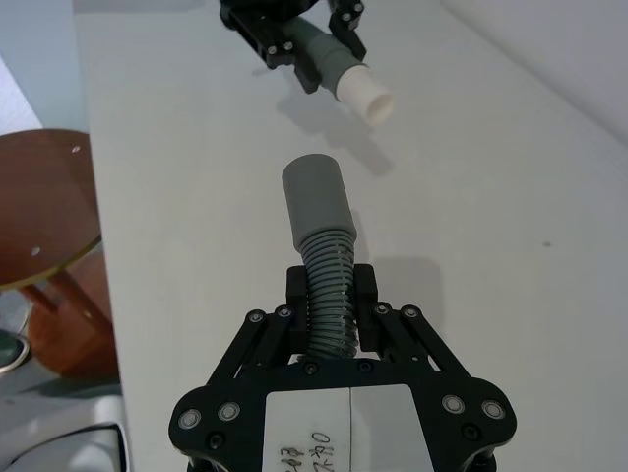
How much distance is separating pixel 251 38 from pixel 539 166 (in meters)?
0.263

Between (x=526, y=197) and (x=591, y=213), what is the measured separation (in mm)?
49

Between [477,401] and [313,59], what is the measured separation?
0.195 m

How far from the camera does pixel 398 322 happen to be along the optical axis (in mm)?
145

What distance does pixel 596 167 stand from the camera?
12.97 inches

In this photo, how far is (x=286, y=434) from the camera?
100 mm

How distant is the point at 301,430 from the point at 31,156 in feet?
1.749

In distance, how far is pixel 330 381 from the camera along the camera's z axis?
4.48 inches

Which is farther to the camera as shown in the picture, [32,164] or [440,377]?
[32,164]

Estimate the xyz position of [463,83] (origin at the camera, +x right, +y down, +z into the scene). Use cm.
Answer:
(15.8, -16.2, 40.7)

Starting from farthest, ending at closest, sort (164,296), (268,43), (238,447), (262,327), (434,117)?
(434,117) → (164,296) → (268,43) → (262,327) → (238,447)

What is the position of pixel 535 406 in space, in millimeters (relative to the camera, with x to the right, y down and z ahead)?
(133, 102, 229)

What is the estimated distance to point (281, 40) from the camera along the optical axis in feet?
0.749

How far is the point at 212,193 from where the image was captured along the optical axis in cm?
34.1

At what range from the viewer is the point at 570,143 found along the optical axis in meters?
0.348

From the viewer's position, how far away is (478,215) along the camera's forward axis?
309 millimetres

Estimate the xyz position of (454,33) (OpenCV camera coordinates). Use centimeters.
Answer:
(17.0, -24.6, 46.5)

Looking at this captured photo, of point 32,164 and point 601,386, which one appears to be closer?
point 601,386

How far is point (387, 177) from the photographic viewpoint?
339 mm

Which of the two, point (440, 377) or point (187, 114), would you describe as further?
point (187, 114)

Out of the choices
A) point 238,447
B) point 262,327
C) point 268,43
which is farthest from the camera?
point 268,43

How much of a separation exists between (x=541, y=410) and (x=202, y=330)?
221 mm

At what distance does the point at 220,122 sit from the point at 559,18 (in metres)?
0.338
